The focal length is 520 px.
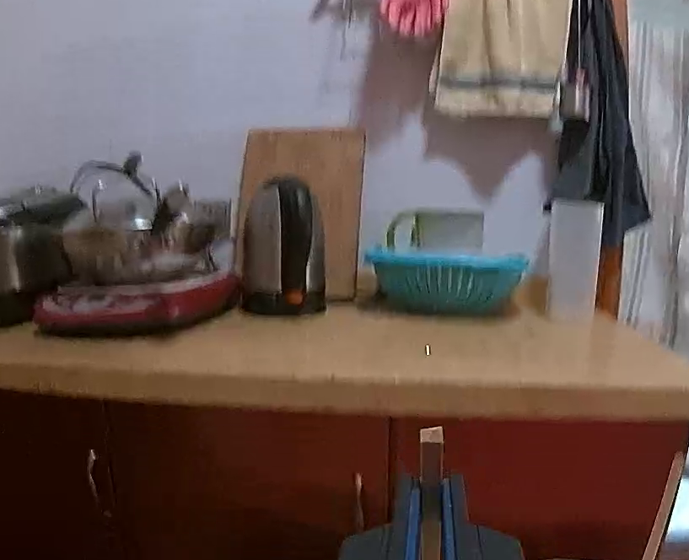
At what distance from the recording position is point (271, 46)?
3.501 feet

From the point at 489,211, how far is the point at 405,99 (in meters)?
0.294

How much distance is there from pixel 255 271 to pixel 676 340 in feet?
3.721

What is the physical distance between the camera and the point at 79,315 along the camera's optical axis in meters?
0.691

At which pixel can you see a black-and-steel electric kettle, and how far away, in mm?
(285, 245), 816 mm

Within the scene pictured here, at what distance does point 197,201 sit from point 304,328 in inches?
19.91

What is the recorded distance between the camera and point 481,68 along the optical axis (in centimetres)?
94.1

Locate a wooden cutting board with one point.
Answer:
(310, 174)

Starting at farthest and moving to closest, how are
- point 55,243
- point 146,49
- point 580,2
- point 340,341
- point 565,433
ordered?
point 146,49 → point 580,2 → point 55,243 → point 340,341 → point 565,433

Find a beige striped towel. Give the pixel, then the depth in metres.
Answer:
(500, 39), 0.908 metres

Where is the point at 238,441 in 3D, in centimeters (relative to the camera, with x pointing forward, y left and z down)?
(56.4, 12.5, 17.8)

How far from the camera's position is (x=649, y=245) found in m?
1.215

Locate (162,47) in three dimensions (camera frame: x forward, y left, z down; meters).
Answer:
(1.098, 0.445, -0.558)

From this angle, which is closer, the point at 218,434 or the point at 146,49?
the point at 218,434

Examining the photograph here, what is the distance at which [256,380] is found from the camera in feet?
1.766

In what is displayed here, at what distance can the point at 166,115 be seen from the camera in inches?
43.70

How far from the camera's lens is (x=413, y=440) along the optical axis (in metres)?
0.540

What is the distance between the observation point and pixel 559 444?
51.5cm

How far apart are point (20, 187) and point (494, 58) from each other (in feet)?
3.859

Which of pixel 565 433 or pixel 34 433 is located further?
pixel 34 433

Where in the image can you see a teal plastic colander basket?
(445,279)

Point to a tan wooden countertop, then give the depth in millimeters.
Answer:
(306, 359), 595 millimeters
